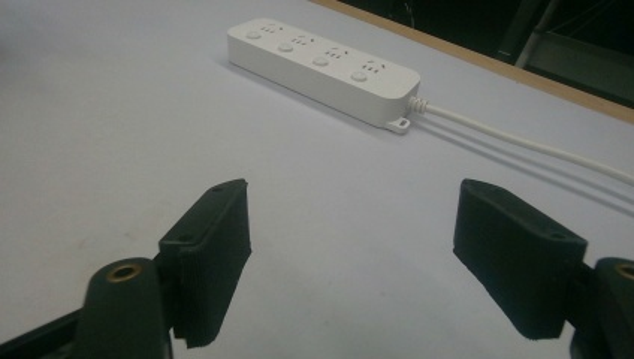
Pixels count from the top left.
Assess if pixel 129,196 is at a larger distance from the camera than the strip at 322,68. Answer "n/a" if you can't see it.
Answer:
No
How far from the camera would you say pixel 558,17 is? Tell me briefly.
Answer:
1391 mm.
